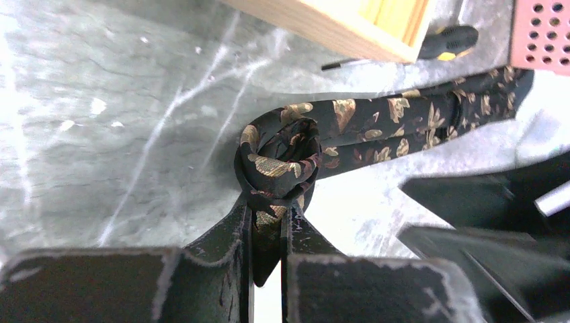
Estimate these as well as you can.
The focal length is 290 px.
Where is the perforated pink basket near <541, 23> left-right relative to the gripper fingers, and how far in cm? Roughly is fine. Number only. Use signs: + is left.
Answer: -28
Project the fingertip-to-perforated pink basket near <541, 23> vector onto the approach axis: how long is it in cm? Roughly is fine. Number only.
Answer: 23
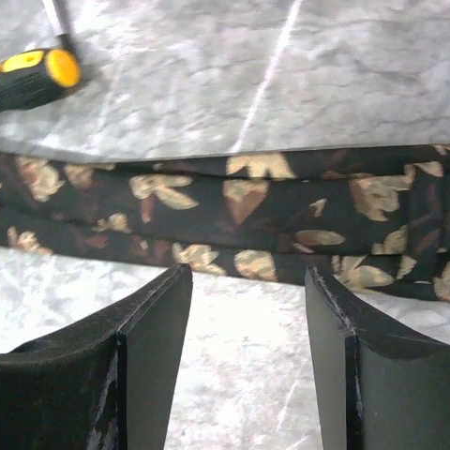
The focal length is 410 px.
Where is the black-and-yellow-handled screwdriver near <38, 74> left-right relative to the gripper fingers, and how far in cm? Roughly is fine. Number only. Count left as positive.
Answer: +10
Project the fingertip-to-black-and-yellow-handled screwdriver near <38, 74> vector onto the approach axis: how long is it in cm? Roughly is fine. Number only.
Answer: 10
